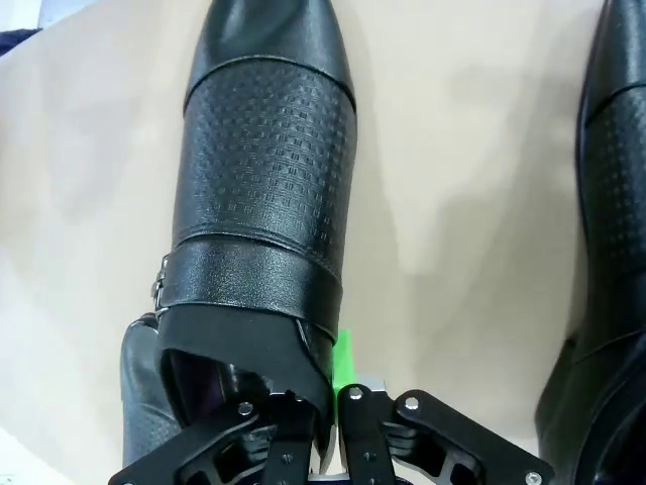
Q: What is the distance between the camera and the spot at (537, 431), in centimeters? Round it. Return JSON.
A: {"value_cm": 18}
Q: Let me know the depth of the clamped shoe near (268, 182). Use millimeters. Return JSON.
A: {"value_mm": 110}
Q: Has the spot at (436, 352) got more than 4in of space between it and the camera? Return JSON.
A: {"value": true}
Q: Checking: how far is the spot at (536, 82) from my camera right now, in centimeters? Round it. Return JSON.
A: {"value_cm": 14}
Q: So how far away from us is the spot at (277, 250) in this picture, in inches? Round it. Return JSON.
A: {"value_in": 4}
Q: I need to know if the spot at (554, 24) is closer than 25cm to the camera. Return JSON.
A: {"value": true}
